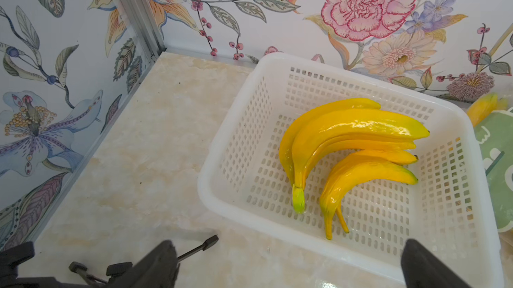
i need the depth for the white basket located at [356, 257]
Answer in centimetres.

~24.1 centimetres

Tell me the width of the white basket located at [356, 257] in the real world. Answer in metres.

~0.353 metres

